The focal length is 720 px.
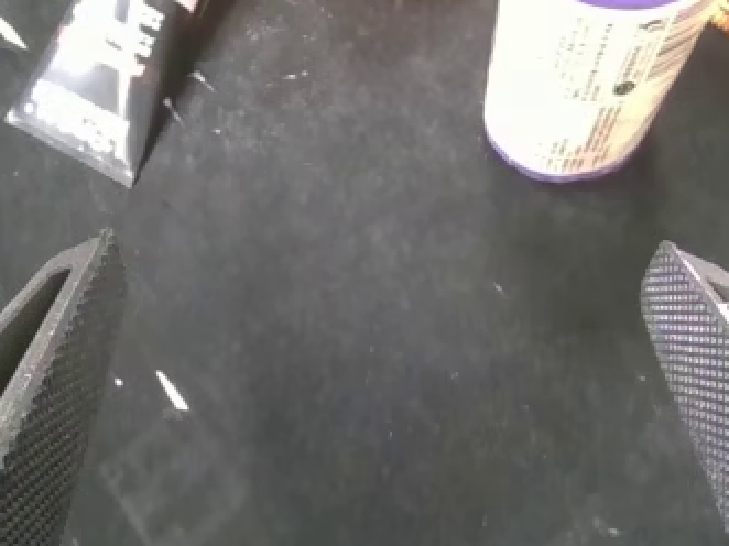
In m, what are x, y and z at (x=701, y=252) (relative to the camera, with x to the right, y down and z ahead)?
(0.127, -0.008, 0.276)

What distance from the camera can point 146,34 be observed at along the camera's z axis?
0.305 metres

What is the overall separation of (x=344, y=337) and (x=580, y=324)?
9.0 cm

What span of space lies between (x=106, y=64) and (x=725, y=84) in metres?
0.259

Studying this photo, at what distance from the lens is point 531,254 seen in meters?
0.284

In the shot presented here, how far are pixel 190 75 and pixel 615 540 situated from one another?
0.261m

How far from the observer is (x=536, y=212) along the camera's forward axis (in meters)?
0.289

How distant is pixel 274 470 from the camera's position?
0.268 meters

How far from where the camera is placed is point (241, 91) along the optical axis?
32.3cm

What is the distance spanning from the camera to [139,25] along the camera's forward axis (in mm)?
305

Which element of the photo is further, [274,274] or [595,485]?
[274,274]

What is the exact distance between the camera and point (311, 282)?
0.952 ft

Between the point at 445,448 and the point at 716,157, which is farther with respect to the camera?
the point at 716,157

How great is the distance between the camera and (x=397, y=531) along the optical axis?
10.09 inches

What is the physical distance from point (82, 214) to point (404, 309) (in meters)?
0.150

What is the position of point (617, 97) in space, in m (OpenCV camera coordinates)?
(0.080, -0.056, 0.234)

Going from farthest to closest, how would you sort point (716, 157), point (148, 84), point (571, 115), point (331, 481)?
point (148, 84)
point (716, 157)
point (331, 481)
point (571, 115)

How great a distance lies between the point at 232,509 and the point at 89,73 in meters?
0.198

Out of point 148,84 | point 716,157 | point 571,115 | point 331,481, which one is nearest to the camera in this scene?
point 571,115

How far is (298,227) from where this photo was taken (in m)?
0.299

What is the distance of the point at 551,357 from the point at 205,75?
196mm

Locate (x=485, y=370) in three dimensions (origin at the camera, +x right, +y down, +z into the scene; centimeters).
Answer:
(4.5, 3.7, 27.1)

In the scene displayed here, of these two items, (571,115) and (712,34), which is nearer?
(571,115)
